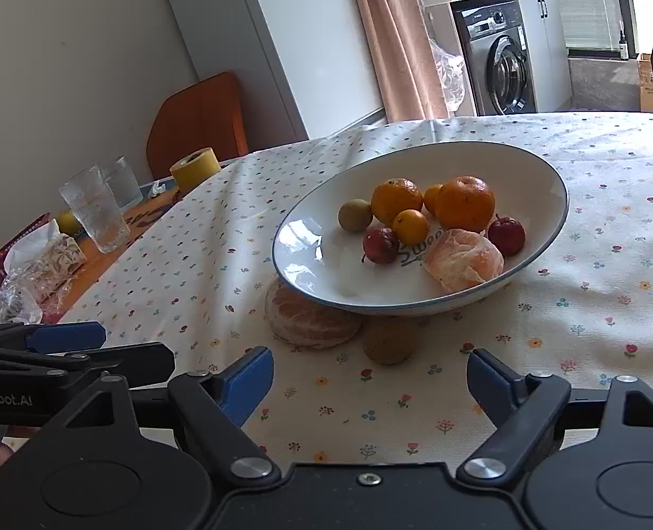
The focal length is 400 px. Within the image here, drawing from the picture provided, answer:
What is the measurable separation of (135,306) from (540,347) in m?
0.353

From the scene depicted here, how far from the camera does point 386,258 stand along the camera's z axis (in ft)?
0.885

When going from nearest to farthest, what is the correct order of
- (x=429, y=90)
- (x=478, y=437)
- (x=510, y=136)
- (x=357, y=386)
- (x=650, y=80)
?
1. (x=478, y=437)
2. (x=357, y=386)
3. (x=510, y=136)
4. (x=429, y=90)
5. (x=650, y=80)

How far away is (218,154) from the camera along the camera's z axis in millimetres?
1160

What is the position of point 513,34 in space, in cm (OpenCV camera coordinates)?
(90.6, -116.2, 158.5)

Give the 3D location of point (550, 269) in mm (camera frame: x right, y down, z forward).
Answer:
(139, 3, 220)

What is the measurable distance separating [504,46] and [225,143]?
138.8 centimetres

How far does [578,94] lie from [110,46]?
9.063 ft

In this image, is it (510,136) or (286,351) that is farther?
(510,136)

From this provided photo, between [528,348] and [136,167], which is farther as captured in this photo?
[136,167]

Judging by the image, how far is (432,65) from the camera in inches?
47.26

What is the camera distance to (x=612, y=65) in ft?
6.112

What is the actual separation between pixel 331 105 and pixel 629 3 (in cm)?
222.9

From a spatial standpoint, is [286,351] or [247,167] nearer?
[286,351]

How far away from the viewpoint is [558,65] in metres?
1.971

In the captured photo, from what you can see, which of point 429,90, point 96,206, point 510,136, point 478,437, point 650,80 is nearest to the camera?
point 478,437

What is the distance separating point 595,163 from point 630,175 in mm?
40

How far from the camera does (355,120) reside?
1.187m

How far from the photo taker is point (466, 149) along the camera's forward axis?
31.6 cm

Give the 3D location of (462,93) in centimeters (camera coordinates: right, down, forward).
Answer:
(53.2, -69.3, 142.4)

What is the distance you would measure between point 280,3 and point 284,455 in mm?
1097

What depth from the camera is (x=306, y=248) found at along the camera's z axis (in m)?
0.300

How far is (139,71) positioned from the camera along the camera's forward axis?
1.208m
